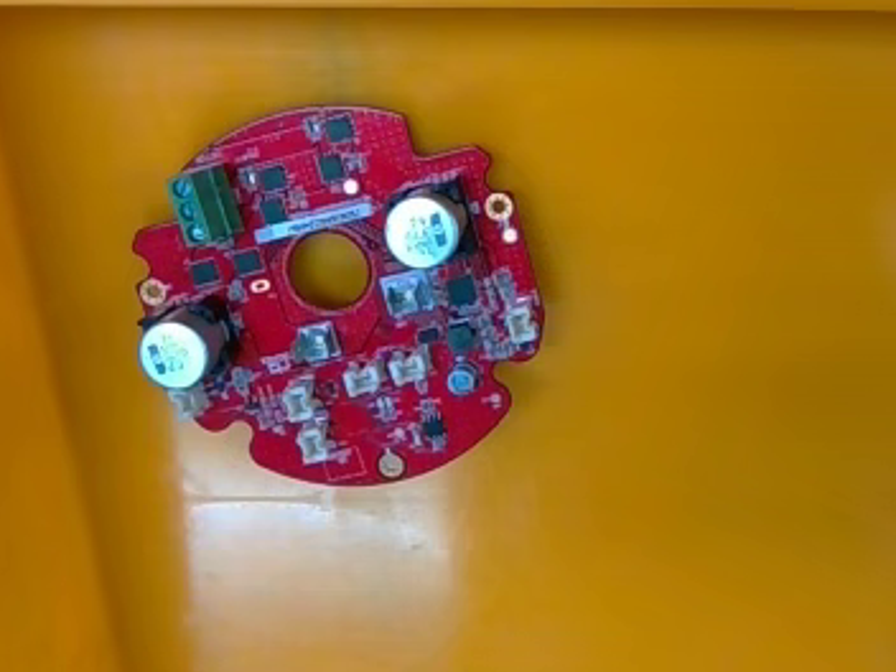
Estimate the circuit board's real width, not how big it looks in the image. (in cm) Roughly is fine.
9 cm
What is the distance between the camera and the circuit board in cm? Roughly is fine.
23 cm
